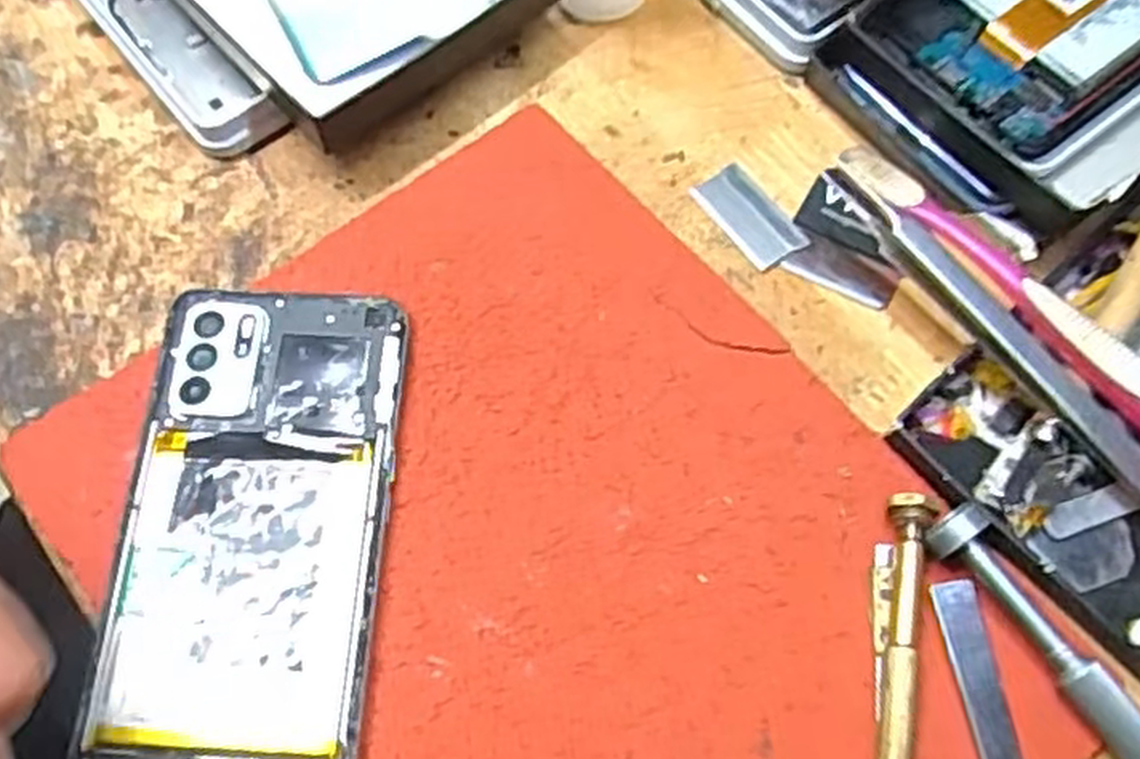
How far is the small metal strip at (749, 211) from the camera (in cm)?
31.9
